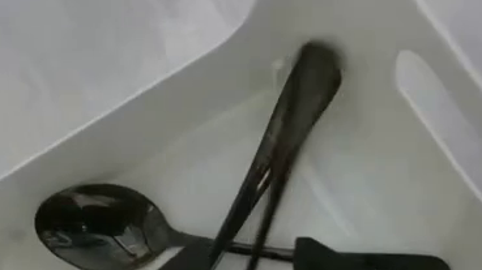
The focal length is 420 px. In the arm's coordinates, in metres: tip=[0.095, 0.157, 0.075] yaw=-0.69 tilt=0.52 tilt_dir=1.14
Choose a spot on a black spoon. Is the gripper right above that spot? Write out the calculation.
Black spoon: at (105, 230)
Spot straight below the gripper: (259, 248)
Offset right in the picture ≈ -0.062 m
Offset up in the picture ≈ 0.007 m
Picture right, in the arm's axes = (cos(yaw), sin(yaw)) = (cos(-0.69), sin(-0.69)) = (0.771, -0.637)
Picture up, in the arm's axes = (-sin(yaw), cos(yaw)) = (0.637, 0.771)
Move = offset right × picture right + offset up × picture up = -0.062 × (0.771, -0.637) + 0.007 × (0.637, 0.771) = (-0.043, 0.045) m
New position = tip + move = (0.095, 0.157) + (-0.043, 0.045) = (0.052, 0.202) m
Distance to move = √((-0.043)² + 0.045²) = 0.062 m
Lined up (within 0.02 m)? 0.062 ≥ 0.02, so no
